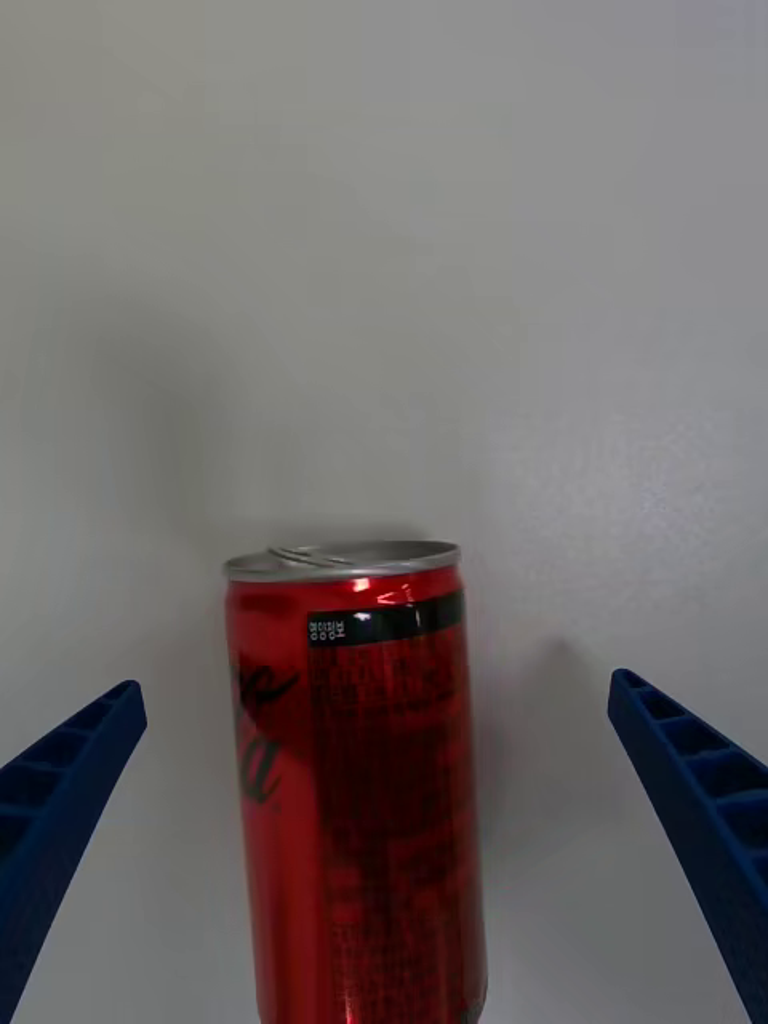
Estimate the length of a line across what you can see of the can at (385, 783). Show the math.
Actual span ≈ 4.8 cm
Opposite edges: (240, 794), (473, 778)
Span in the image = √((473 − 240)² + (794 − 778)²) = 234 px
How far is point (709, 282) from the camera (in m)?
0.151
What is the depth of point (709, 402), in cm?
15.2
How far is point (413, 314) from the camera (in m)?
0.161
